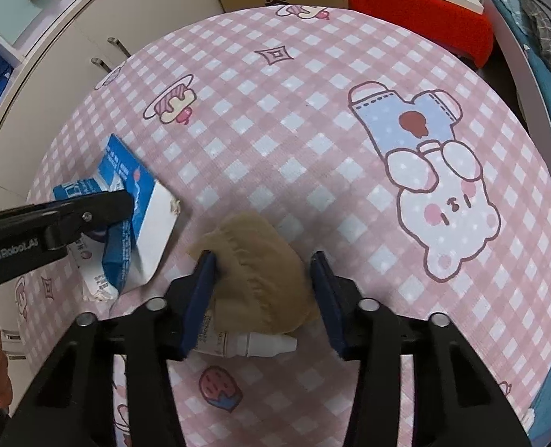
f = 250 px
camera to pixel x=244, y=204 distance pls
145 millimetres, roughly.
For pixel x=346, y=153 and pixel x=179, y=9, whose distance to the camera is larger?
Pixel x=179, y=9 lies farther out.
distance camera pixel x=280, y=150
148 millimetres.
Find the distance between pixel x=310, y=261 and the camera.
That's 132 millimetres.
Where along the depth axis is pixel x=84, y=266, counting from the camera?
The camera is 116 millimetres from pixel x=84, y=266.
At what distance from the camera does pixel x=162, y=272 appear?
Around 145 millimetres.
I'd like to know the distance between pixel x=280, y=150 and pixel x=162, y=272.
Somewhere around 107 millimetres.
